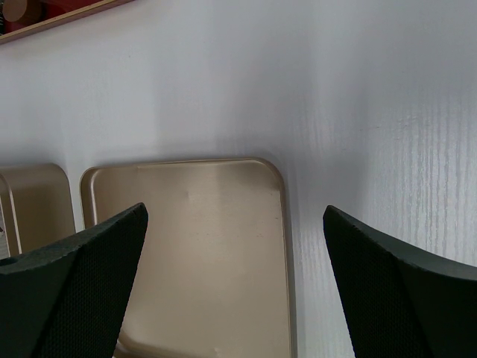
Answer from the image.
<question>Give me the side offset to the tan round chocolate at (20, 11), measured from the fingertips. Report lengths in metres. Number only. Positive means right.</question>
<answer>-0.185</answer>
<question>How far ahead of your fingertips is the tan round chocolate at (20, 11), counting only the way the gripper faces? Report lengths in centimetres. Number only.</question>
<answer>18.4</answer>
